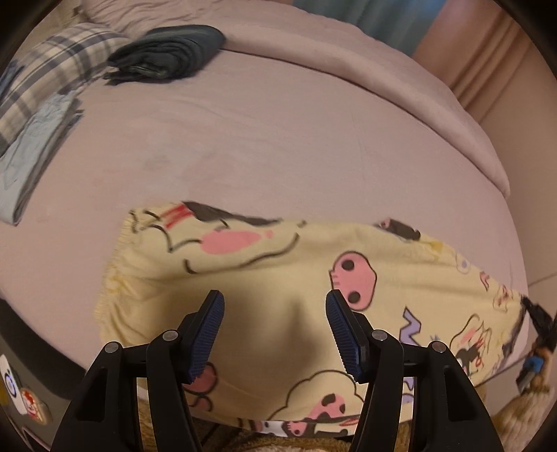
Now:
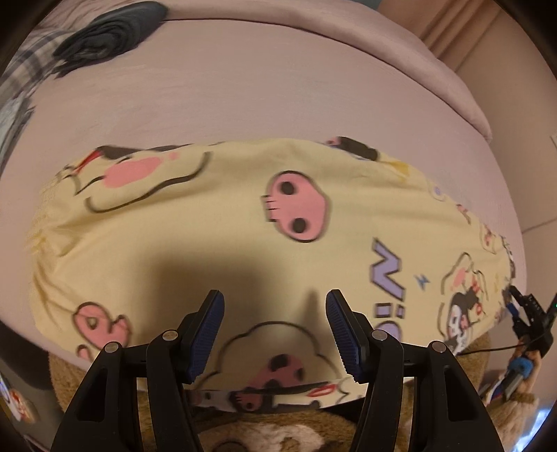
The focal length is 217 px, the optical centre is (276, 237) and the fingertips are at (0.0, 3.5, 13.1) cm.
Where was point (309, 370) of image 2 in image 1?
[349, 405]
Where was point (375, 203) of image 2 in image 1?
[410, 278]
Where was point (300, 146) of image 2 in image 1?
[363, 231]
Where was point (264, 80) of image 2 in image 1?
[327, 147]
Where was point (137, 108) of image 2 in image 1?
[212, 155]
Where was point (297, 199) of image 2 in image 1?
[355, 274]
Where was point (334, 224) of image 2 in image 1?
[377, 295]
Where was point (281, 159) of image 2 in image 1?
[348, 241]
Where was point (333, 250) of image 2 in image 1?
[374, 317]
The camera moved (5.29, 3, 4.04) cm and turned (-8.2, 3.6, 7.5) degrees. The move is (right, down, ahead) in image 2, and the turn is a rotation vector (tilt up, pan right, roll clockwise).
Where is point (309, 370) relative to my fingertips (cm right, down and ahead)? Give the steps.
Same point in image 1: (349, 405)
Lens distortion: too large to triangulate
Depth by eye ≈ 13.7 cm
Right of the camera ≈ 2.5 cm
Down from the camera ≈ 9.9 cm
Offset = (right, down, depth) − fingertips = (2.5, 9.9, 13.7) − (0.0, 3.5, 13.1) = (2.5, 6.4, 0.6) cm
Between the fingers? no
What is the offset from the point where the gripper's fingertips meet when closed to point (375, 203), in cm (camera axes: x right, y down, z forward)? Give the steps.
Same point in image 1: (410, 278)
Lens distortion: too large to triangulate
Depth by eye ≈ 19.7 cm
Right of the camera ≈ 9.8 cm
Down from the camera ≈ -3.4 cm
Offset = (right, down, depth) − fingertips = (9.8, -3.4, 19.7) − (0.0, 3.5, 13.1) = (9.8, -6.9, 6.6) cm
Between the fingers? no
